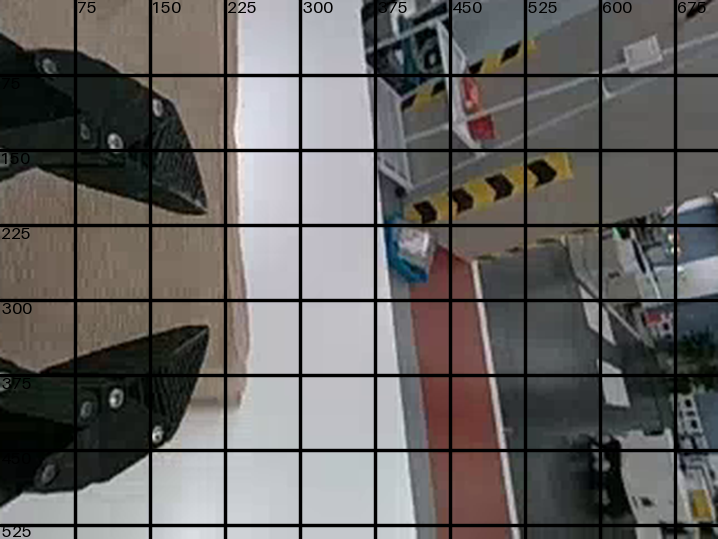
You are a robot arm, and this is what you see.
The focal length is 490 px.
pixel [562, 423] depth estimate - 3.98 meters
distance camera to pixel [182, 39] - 0.29 meters
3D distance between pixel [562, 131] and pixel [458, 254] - 1.00 meters
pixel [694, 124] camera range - 1.75 meters
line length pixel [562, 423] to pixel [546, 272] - 1.60 meters
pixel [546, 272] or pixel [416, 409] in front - pixel [416, 409]
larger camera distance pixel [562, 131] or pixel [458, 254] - pixel [458, 254]
